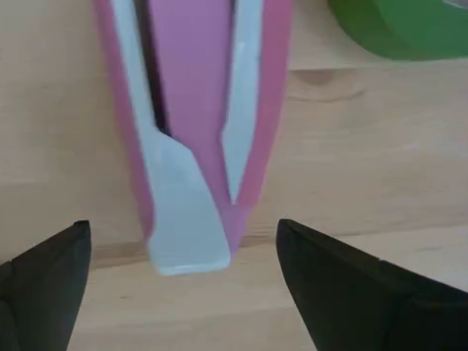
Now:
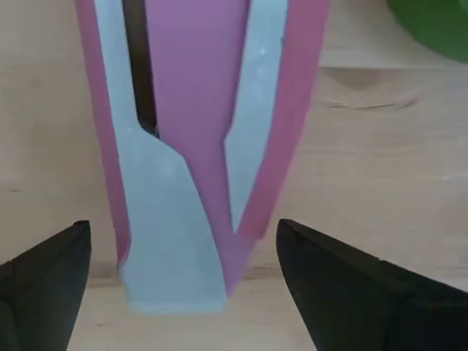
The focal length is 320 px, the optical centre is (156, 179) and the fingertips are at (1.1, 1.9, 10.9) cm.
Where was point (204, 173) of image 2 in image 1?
[206, 161]
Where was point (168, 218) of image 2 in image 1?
[182, 198]
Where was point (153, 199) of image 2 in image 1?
[170, 184]
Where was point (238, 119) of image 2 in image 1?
[231, 117]
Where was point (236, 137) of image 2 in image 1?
[230, 131]
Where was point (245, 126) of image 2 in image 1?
[236, 122]
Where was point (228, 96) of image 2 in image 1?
[222, 101]
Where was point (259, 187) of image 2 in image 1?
[249, 169]
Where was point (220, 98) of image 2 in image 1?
[216, 103]
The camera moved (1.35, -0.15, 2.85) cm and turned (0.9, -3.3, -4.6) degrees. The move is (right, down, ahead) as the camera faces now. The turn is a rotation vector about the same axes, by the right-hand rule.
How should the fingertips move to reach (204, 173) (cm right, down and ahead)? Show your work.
Same point in image 1: (206, 161)
Lens distortion: small
Corrected for the turn = (206, 161) rotated by (-0.9, 3.3, 4.6) degrees = (226, 171)
Shift in x = 226 − 204 = 22 px
Pixels from centre = 226 − 156 = 70 px
Depth = (focal length × move right − pixels from centre × move ahead) / shift = (320 × 1.35 − 70 × 2.85) / 22 = (432 − 199.5) / 22 = 232.5 / 22 = 10.6 cm
Right of the camera = (x − centre x) × depth / focal length = (204 − 156) × 10.6 / 320 = 1.6 cm
Down from the camera = (y − centre y) × depth / focal length = (173 − 179) × 10.6 / 320 = -0.2 cm
Offset = (right, down, depth) − fingertips = (1.6, -0.2, 10.6) − (1.1, 1.9, 10.9) = (0.5, -2.1, -0.3) cm
Would closing now pinch that exact spot? no
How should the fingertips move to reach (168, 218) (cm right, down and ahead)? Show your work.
Same point in image 1: (182, 198)
Lens distortion: small
Corrected for the turn = (182, 198) rotated by (-0.9, 3.3, 4.6) degrees = (199, 206)
Shift in x = 199 − 168 = 31 px
Pixels from centre = 199 − 156 = 43 px
Depth = (focal length × move right − pixels from centre × move ahead) / shift = (320 × 1.35 − 43 × 2.85) / 31 = (432 − 122.55) / 31 = 309.45 / 31 = 10.0 cm
Right of the camera = (x − centre x) × depth / focal length = (168 − 156) × 10.0 / 320 = 0.4 cm
Down from the camera = (y − centre y) × depth / focal length = (218 − 179) × 10.0 / 320 = 1.2 cm
Offset = (right, down, depth) − fingertips = (0.4, 1.2, 10.0) − (1.1, 1.9, 10.9) = (-0.7, -0.7, -0.9) cm
Would closing now pinch that exact spot? yes
